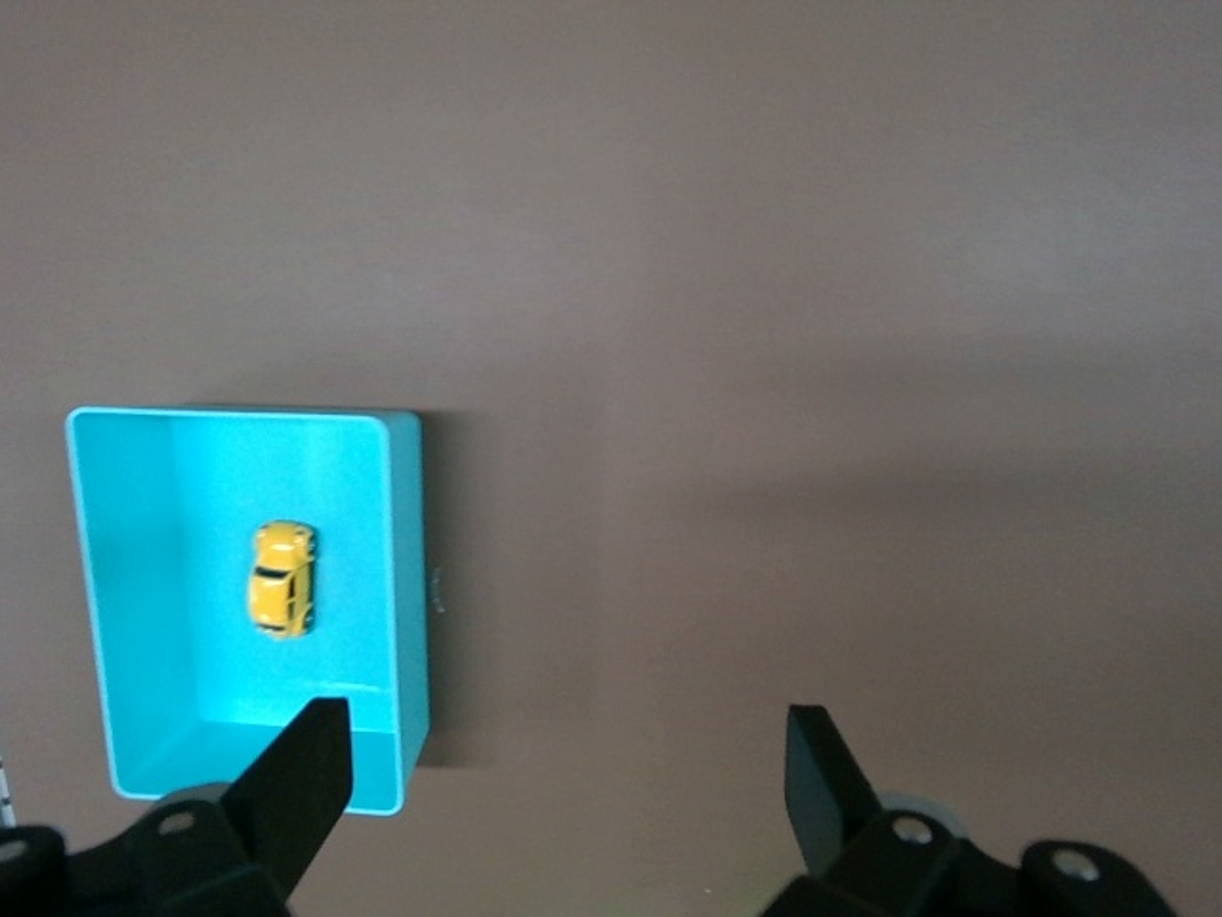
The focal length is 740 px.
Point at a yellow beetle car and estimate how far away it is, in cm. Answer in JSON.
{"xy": [277, 593], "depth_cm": 62.9}
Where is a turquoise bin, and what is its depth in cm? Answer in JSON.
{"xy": [176, 486], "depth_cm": 65.6}
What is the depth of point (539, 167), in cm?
58.1
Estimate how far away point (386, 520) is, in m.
0.544
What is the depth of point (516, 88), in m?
0.571
